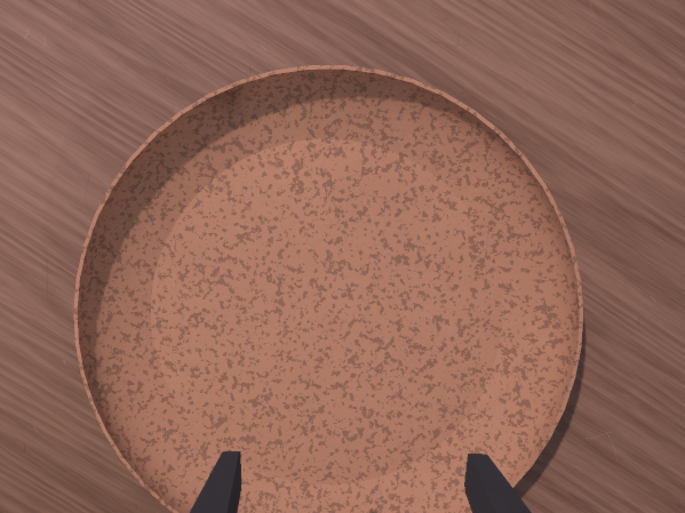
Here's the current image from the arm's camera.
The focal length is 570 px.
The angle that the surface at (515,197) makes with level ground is 38 degrees.
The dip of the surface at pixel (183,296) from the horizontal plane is 0 degrees.
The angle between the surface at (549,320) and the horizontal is 38 degrees.
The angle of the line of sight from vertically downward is 5 degrees.
